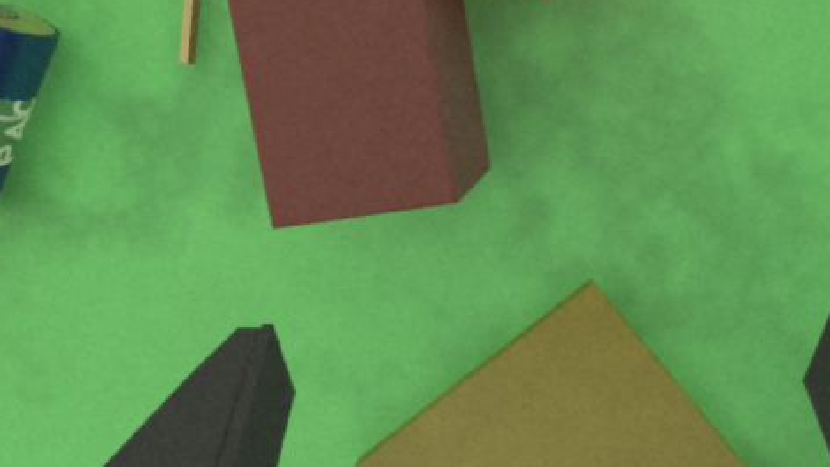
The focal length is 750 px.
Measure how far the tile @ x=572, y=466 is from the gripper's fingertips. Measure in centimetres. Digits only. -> 11.6
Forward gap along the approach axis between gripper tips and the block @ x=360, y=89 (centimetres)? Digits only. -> 6.0
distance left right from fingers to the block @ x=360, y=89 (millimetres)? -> left: 37
